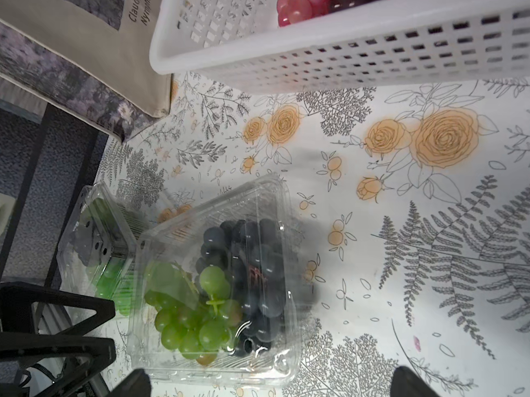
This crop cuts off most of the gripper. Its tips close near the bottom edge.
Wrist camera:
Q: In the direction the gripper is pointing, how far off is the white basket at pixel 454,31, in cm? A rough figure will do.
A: Around 9 centimeters to go.
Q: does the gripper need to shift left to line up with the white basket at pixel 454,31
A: No.
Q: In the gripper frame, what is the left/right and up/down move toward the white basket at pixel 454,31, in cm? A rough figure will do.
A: It's 9 centimeters to the right and 11 centimeters up.
